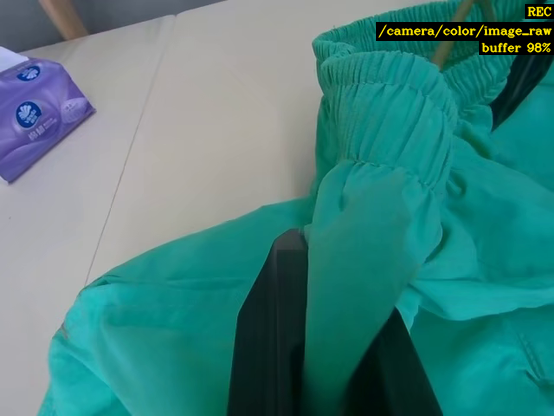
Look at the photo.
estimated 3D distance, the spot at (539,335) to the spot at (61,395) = 20 centimetres.
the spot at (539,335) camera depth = 12 centimetres.
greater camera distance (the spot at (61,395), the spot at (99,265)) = The spot at (99,265).
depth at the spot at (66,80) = 35 centimetres.
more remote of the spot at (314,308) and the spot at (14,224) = The spot at (14,224).
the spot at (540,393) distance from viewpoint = 12 centimetres.
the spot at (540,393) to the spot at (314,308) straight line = 12 centimetres.
